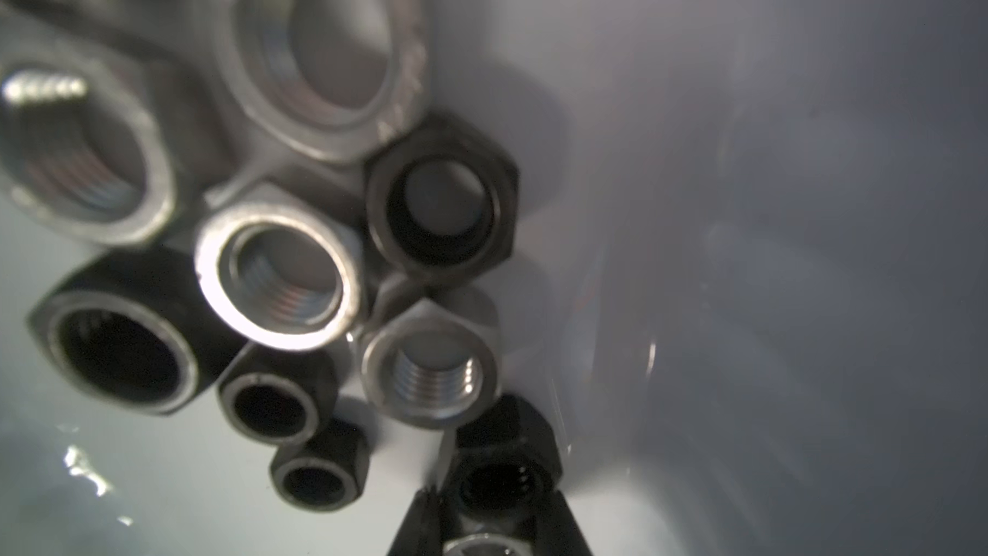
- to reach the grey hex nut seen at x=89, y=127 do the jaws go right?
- No.
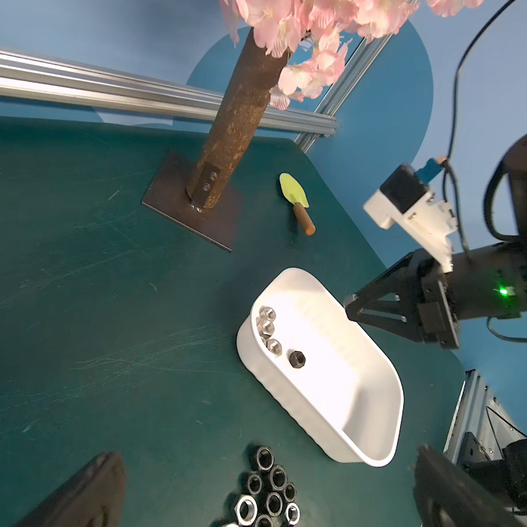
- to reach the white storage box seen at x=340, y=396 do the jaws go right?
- Yes.
